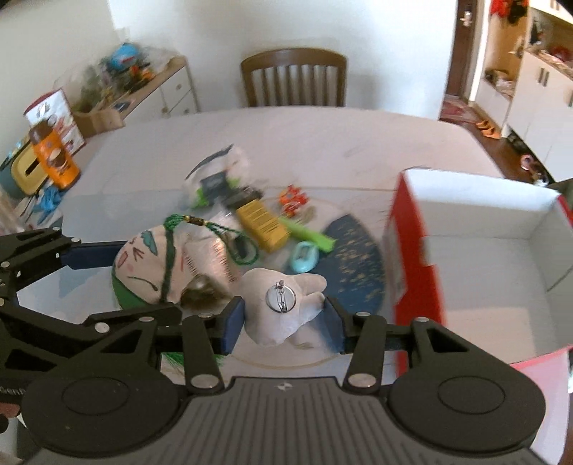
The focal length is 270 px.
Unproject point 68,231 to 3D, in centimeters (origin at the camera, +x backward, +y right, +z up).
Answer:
(-41.3, -43.4, 1.5)

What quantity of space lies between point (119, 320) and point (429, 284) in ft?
0.690

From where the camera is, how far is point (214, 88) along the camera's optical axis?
1.172m

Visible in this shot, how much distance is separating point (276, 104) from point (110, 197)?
918 millimetres

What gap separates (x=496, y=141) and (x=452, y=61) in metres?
1.055

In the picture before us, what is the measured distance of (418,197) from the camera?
0.933 feet

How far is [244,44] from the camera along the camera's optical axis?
981 mm

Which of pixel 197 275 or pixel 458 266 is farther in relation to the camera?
pixel 458 266

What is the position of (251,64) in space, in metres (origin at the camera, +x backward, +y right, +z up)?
(-0.947, -0.134, 0.729)

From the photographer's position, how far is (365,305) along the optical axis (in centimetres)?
28.7

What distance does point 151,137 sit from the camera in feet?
1.923

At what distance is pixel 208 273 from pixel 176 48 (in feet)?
4.168

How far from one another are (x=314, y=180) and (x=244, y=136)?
206 mm

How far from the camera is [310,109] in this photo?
0.578 meters

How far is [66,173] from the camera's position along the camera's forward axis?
1.582ft

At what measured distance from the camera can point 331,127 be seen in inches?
20.50

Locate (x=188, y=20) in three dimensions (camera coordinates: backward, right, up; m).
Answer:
(-0.865, -0.440, 1.003)

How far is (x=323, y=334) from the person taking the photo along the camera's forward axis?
0.271 meters

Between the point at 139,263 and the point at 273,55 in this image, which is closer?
the point at 139,263

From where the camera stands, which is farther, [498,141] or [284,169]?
[498,141]

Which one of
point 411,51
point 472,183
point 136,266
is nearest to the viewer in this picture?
point 136,266

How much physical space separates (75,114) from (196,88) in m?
0.697

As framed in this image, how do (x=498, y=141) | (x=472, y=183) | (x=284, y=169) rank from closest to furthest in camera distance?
(x=472, y=183) < (x=284, y=169) < (x=498, y=141)
